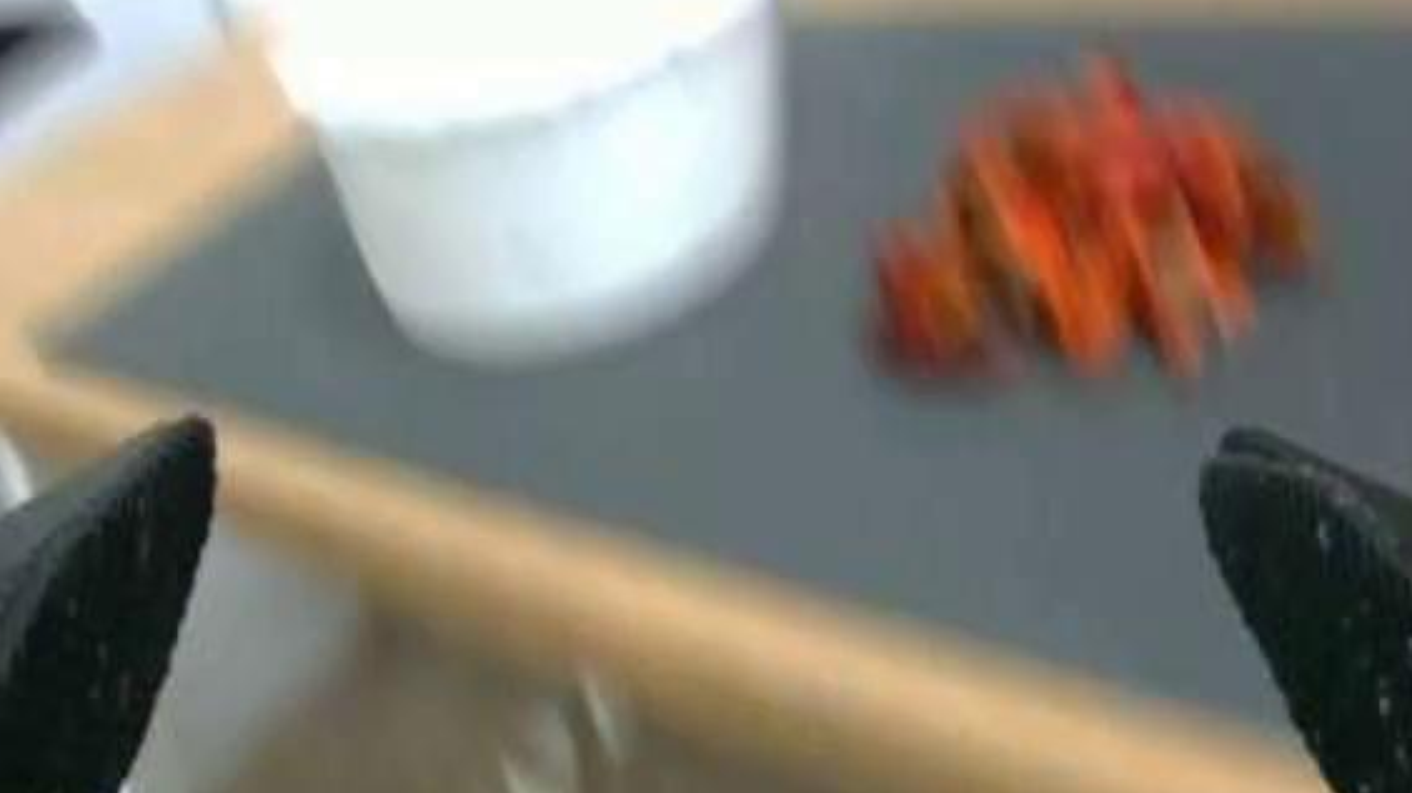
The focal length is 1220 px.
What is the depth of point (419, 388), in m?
0.495
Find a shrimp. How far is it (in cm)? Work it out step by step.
Location: (1087, 221)
Endpoints: (908, 219), (1309, 214)
Size in the image = sqrt((1309 - 908)^2 + (219 - 214)^2) = 401 px
Physical size ≈ 14.5 cm
Distance from the camera = focal length * physical size / size in the image = 1220 * 14.5 / 401 = 44.1 cm
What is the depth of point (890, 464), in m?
0.393
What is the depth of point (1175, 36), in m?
0.594
